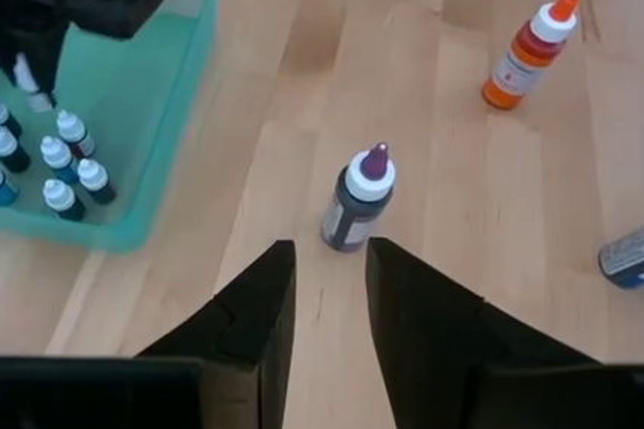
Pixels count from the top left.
| the purple-capped bottle at [365, 177] along-axis offset from the jaw tips (centimeters) | 17 |
| TCP lateral offset to the purple-capped bottle at [365, 177] (centimeters; count left as positive) | -4 |
